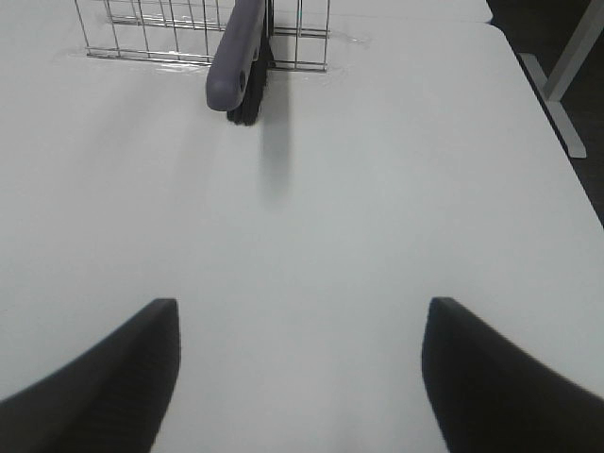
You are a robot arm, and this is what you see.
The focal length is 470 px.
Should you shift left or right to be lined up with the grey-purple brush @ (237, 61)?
Left.
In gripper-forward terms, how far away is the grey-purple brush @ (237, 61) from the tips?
28.3 cm.
